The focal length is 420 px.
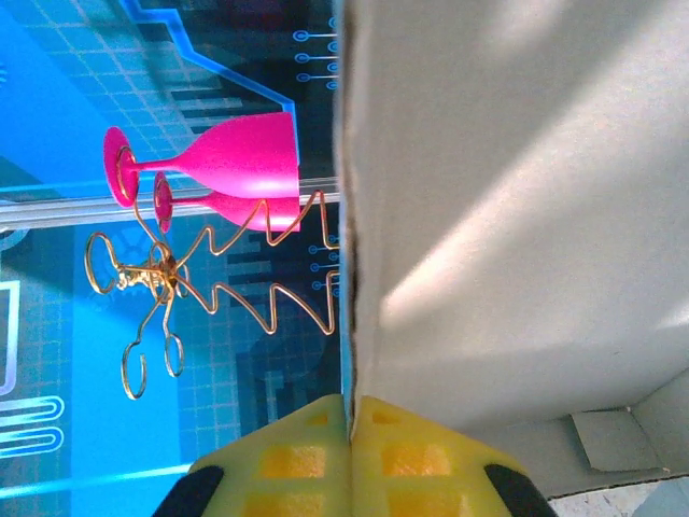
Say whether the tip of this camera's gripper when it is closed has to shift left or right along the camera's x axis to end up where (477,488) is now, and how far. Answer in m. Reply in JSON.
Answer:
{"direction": "right", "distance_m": 0.017}

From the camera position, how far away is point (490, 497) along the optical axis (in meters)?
0.055

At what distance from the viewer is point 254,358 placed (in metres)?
0.807

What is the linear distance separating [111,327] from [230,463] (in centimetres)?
85.8

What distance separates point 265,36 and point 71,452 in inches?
30.46

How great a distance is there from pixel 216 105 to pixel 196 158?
219 mm

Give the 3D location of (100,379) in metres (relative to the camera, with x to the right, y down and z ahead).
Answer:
(-0.458, 0.218, 0.780)

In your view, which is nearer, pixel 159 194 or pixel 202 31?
pixel 202 31

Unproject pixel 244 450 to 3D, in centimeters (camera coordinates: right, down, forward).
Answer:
(-1.6, 3.0, 6.8)

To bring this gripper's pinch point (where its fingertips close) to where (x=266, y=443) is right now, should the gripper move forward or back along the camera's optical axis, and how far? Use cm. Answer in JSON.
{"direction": "back", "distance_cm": 2.2}

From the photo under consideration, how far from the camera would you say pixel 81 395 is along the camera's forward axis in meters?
0.771

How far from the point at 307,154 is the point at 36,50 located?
1.315 ft

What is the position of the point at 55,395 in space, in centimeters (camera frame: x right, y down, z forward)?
(-53.5, 24.5, 76.7)

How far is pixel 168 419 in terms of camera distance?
77.4 cm

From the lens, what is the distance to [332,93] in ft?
1.874

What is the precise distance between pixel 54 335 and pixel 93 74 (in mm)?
530

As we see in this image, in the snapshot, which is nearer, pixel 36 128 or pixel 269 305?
pixel 36 128

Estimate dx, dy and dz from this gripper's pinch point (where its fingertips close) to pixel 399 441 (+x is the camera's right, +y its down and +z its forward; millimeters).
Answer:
(8, -4, -22)

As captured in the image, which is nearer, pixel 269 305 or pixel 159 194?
pixel 159 194

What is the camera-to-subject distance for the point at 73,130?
599 mm

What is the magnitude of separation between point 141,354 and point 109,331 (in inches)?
3.16

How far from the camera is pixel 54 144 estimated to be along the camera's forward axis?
628 mm

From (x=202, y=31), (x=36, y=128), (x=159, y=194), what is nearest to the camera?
(x=202, y=31)

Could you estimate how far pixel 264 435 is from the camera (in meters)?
0.073

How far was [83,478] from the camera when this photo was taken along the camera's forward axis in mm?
744

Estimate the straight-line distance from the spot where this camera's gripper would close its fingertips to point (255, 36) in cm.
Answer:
47.2

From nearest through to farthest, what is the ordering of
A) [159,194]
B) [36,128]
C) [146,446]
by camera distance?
[159,194] → [36,128] → [146,446]
